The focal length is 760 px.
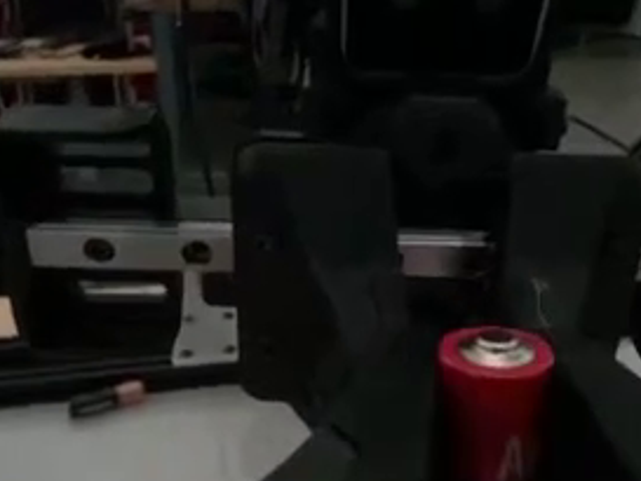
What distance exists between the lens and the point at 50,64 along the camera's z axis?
8.253 feet

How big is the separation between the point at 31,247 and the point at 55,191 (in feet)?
0.041

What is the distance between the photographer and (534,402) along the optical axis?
0.086 metres

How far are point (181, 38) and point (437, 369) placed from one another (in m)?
2.622

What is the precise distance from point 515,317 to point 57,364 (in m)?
0.503

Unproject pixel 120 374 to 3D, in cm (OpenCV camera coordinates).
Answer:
(-13.8, 9.4, 55.4)

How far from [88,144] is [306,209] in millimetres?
54

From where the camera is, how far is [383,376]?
8.8 cm

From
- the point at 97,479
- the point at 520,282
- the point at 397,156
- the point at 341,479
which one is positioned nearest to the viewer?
the point at 341,479

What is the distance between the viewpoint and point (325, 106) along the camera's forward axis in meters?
0.168

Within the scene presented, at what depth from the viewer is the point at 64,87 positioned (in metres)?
2.785

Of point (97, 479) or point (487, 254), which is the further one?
point (97, 479)

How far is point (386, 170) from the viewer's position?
0.143 meters

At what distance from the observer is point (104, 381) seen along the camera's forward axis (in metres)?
0.554

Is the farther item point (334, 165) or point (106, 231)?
point (106, 231)

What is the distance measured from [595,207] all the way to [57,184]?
0.109 meters

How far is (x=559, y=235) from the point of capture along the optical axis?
13.9 cm

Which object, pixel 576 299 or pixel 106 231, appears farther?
pixel 106 231

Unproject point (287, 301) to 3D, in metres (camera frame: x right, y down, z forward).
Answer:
(-0.006, 0.011, 0.145)

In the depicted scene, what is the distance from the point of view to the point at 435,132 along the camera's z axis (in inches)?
6.32

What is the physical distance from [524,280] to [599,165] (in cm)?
2.9

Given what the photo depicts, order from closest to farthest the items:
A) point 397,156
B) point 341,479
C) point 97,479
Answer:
1. point 341,479
2. point 397,156
3. point 97,479

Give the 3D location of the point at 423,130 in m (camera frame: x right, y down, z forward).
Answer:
(0.022, -0.024, 0.161)
